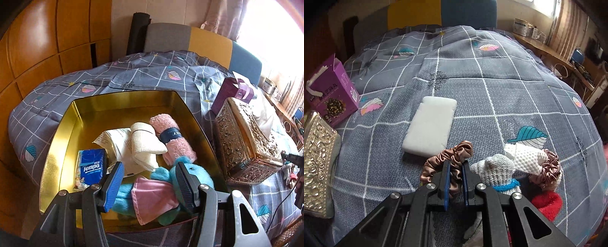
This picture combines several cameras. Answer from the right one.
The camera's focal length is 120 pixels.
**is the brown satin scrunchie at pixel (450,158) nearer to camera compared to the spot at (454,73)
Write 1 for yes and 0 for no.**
1

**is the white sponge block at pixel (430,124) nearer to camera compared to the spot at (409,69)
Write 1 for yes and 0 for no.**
1

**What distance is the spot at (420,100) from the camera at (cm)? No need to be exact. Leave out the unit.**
20

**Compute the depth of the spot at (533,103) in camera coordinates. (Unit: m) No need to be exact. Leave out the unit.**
0.20

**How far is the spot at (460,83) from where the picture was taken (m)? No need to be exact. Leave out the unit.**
0.23

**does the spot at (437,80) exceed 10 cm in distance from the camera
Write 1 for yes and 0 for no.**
1

